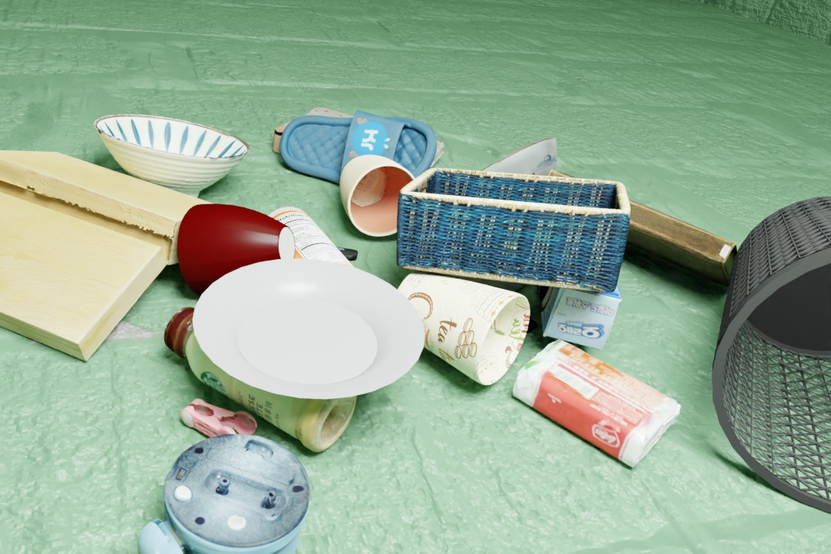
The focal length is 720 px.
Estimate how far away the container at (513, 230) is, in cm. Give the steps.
Edges: (397, 219), (626, 238)
Actual span across the line of sight ≈ 20.9 cm
Span in pixels = √((626 - 397)² + (238 - 219)²) = 230 px
Depth = focal length × actual span / span in pixels = 720 × 20.9 / 230 = 65.4 cm
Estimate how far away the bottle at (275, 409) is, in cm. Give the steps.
Edges: (164, 332), (344, 430)
Actual span across the line of sight ≈ 16.0 cm
Span in pixels = √((344 - 164)² + (430 - 332)²) = 205 px
Depth = focal length × actual span / span in pixels = 720 × 16.0 / 205 = 56.2 cm
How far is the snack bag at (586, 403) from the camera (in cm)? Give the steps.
Edges: (530, 359), (660, 438)
Actual span across the line of sight ≈ 12.6 cm
Span in pixels = √((660 - 530)² + (438 - 359)²) = 152 px
Depth = focal length × actual span / span in pixels = 720 × 12.6 / 152 = 59.7 cm
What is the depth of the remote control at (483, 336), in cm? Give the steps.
Edges: (426, 338), (526, 334)
Actual span across the line of sight ≈ 9.5 cm
Span in pixels = √((526 - 426)² + (338 - 334)²) = 100 px
Depth = focal length × actual span / span in pixels = 720 × 9.5 / 100 = 68.4 cm
